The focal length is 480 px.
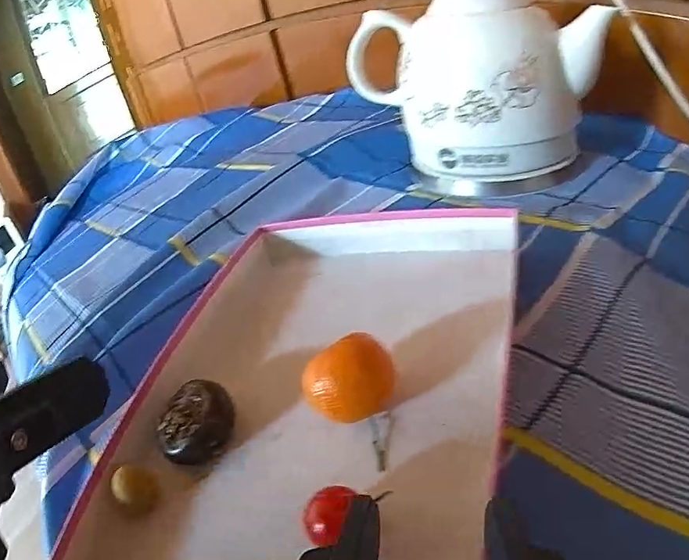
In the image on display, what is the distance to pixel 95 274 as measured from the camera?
0.479m

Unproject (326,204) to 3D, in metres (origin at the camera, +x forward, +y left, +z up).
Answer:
(0.418, 0.017, 0.066)

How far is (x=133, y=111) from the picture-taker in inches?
101.29

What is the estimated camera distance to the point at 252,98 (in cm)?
92.5

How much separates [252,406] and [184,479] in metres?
0.053

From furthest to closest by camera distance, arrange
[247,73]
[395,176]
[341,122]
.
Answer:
[247,73] → [341,122] → [395,176]

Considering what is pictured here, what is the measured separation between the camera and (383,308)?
11.01 inches

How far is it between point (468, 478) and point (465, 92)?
0.268 meters

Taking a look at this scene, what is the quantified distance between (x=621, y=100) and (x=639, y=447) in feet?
1.317

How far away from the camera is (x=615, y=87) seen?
418 mm

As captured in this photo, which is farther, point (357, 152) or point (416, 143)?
point (357, 152)

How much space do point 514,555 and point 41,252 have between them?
0.767 metres

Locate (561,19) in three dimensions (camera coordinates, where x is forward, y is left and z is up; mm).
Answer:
(417, -206, 288)

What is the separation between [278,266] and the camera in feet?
1.160

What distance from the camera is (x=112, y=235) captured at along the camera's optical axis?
56.4 centimetres

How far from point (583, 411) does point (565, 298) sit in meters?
0.077

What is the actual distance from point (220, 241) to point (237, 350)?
15.5cm

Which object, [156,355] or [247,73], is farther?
[247,73]

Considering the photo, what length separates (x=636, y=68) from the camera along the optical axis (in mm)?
386

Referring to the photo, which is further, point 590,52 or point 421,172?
point 421,172

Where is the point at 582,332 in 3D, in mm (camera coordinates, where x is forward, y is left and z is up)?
(223, -120, -23)

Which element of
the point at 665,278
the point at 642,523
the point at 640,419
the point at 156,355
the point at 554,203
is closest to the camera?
the point at 642,523

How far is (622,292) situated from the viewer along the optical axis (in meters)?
0.234
